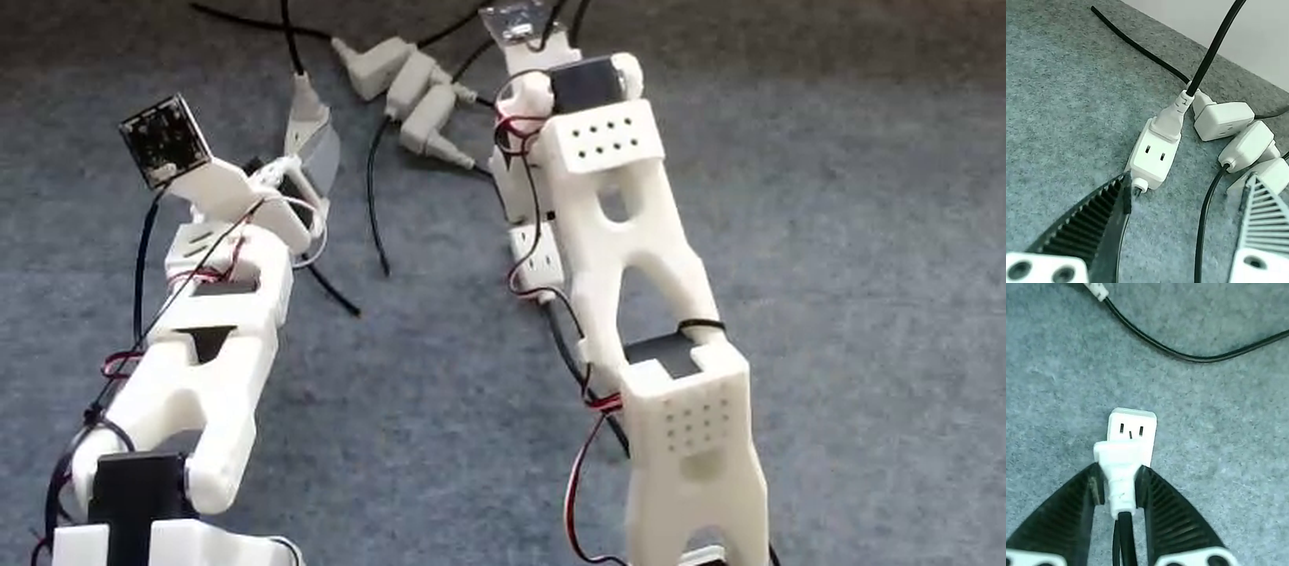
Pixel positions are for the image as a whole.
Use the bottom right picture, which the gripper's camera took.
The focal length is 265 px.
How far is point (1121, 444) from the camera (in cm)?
13.0
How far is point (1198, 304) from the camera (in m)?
0.165
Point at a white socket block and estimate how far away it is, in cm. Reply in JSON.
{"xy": [1132, 424], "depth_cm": 16.3}
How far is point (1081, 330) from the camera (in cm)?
16.8
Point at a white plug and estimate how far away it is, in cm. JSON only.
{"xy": [1119, 466], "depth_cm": 12.5}
